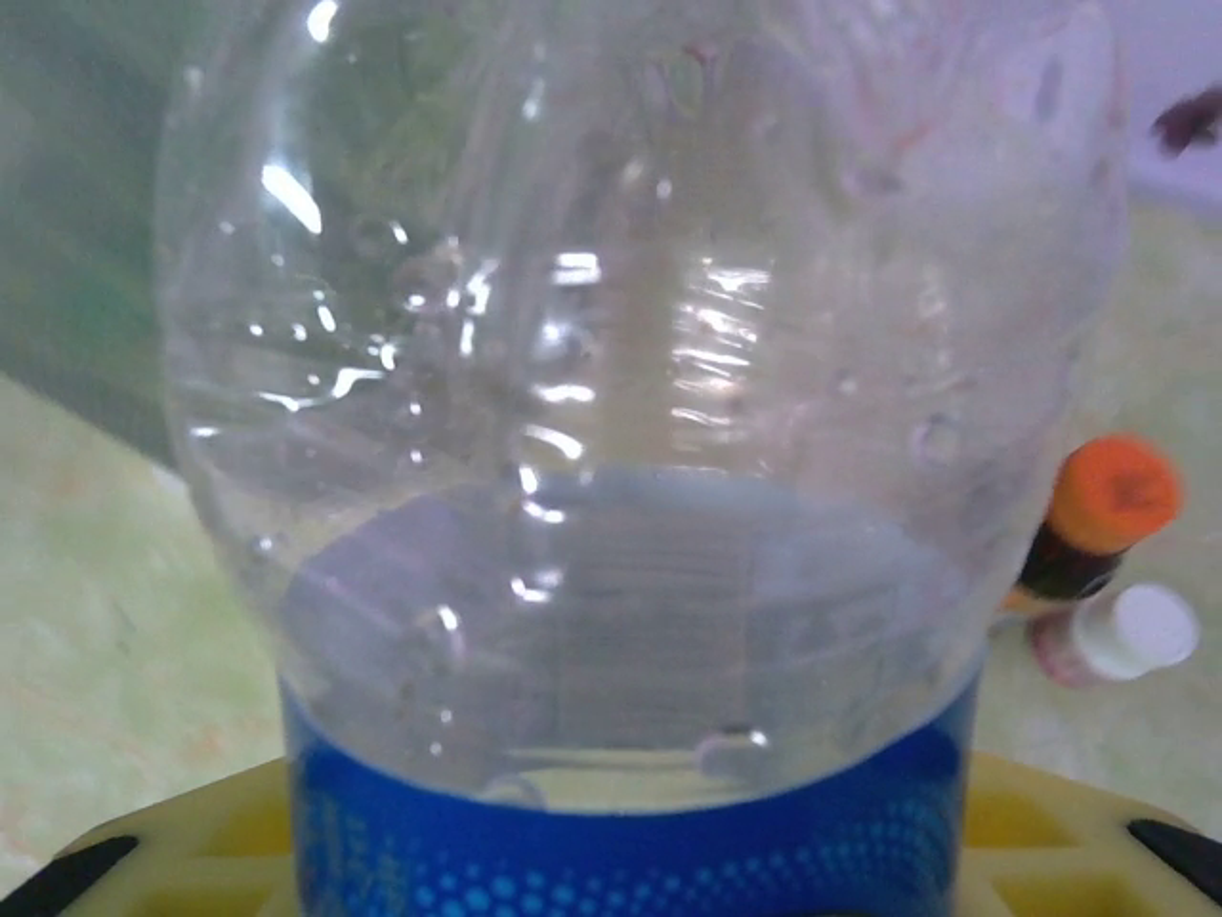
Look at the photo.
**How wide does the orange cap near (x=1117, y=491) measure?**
Looks like 3 cm.

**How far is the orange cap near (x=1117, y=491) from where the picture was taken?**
It's about 20 cm away.

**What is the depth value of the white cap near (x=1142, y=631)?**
It's about 23 cm away.

